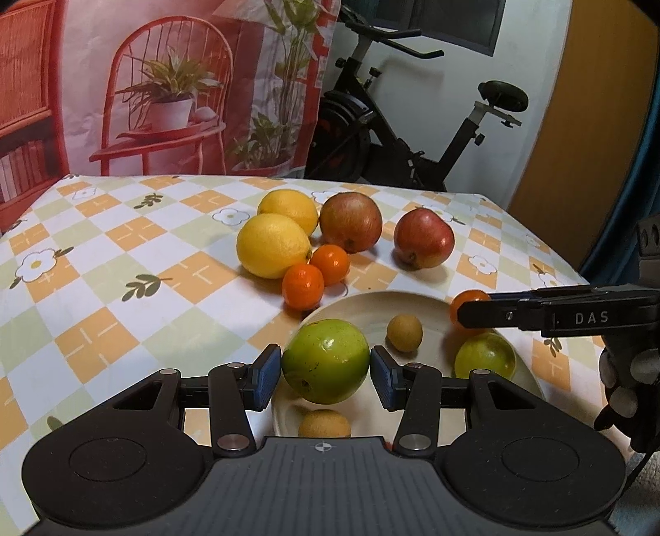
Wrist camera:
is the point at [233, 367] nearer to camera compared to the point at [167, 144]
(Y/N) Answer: Y.
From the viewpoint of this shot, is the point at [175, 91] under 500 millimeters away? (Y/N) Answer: N.
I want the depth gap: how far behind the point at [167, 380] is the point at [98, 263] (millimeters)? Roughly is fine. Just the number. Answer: 154
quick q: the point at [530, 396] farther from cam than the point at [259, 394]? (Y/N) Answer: N.
